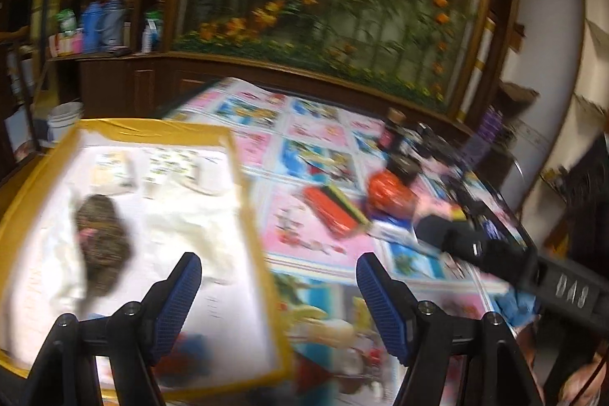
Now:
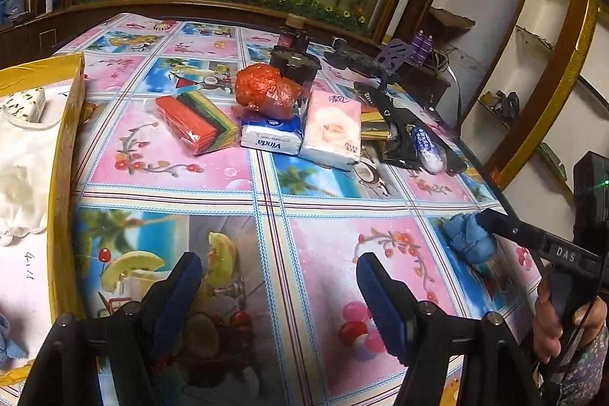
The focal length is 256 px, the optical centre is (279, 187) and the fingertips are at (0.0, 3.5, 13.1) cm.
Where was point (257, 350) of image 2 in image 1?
[382, 372]
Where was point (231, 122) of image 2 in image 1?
[363, 216]
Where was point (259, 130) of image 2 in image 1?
[383, 225]
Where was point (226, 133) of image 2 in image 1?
[360, 225]
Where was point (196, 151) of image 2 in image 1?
[342, 238]
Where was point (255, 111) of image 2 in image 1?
[380, 209]
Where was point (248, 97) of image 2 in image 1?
[377, 199]
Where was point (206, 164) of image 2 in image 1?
[346, 247]
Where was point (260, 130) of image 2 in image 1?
[383, 225]
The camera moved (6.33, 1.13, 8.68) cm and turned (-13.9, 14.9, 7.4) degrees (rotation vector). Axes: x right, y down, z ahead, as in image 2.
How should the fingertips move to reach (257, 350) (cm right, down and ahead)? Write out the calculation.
Same point in image 1: (382, 372)
Lens distortion: too large to triangulate
Estimated depth: about 11.3 cm
Right of the camera: about -1.1 cm
Down from the camera: about 8.5 cm
Offset = (right, down, depth) - fingertips = (-1.1, 8.5, 11.3) - (0.0, 3.5, 13.1) = (-1.1, 5.0, -1.8) cm
Between the fingers? no
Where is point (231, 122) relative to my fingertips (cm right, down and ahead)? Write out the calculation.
Same point in image 1: (363, 216)
Lens distortion: too large to triangulate
Estimated depth: about 21.2 cm
Right of the camera: about -4.2 cm
Down from the camera: about -5.5 cm
Offset = (right, down, depth) - fingertips = (-4.2, -5.5, 21.2) - (0.0, 3.5, 13.1) = (-4.2, -9.0, 8.1) cm
Between the fingers? no
